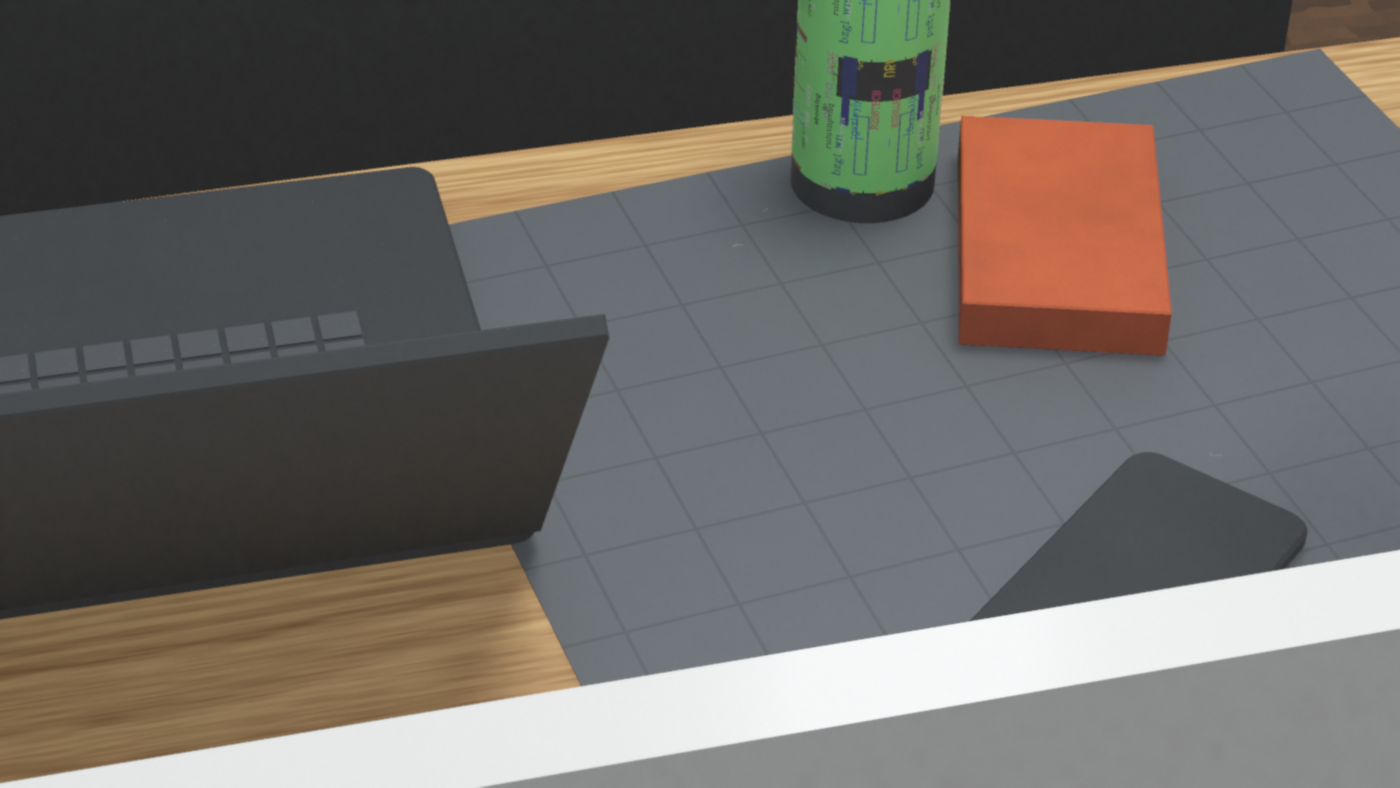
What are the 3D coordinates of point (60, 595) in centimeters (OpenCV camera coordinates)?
(-23.3, 7.3, 109.3)

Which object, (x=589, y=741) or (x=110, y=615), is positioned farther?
(x=110, y=615)

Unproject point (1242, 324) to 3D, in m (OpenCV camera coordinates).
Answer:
(0.227, -0.029, 1.256)

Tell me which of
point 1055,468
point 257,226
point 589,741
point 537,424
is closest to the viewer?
point 589,741

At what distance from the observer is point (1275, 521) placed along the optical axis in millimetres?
1146

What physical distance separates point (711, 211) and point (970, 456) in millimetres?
194

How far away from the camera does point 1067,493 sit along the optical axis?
3.837 ft

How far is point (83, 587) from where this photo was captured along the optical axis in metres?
1.089

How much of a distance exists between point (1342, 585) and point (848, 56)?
717 millimetres

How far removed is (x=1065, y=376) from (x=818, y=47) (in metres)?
0.175

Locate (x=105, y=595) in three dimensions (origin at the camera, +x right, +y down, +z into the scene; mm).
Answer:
(-219, 74, 1105)

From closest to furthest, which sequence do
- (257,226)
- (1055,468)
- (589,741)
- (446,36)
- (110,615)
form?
(589,741), (110,615), (1055,468), (257,226), (446,36)

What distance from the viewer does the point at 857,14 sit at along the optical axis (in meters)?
1.243

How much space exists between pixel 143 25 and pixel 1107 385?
2.067 ft

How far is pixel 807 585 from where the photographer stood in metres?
1.125

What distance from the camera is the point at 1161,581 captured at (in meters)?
1.119

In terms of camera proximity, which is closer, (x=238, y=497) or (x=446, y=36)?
(x=238, y=497)

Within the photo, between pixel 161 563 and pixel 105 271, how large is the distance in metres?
0.213

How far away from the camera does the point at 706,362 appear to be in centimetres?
123.0

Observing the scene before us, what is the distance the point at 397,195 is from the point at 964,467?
11.27 inches

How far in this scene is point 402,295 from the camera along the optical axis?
1.241 meters

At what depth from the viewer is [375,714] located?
106.9 centimetres
